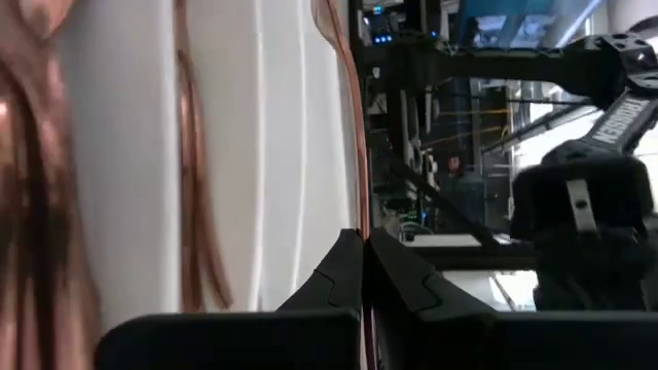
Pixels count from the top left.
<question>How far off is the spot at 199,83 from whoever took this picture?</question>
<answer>~0.157 metres</answer>
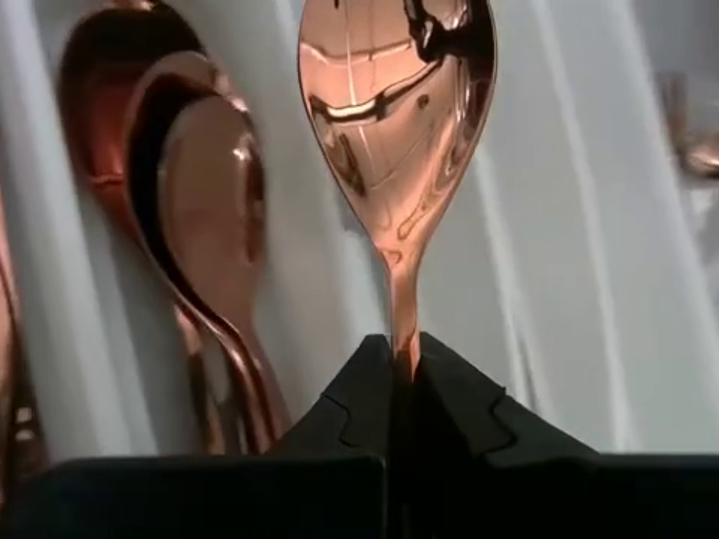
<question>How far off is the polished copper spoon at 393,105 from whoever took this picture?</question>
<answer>~0.098 metres</answer>
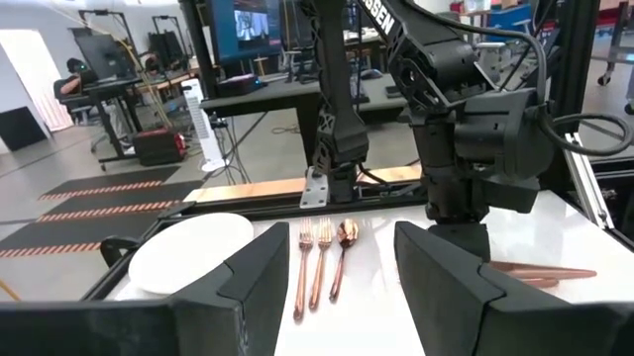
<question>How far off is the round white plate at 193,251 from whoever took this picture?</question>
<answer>~0.549 metres</answer>
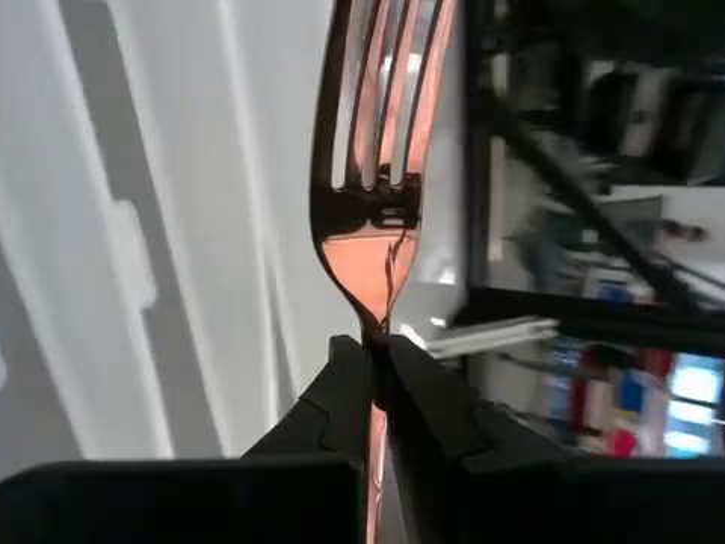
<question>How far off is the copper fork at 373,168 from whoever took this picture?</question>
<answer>~0.100 metres</answer>
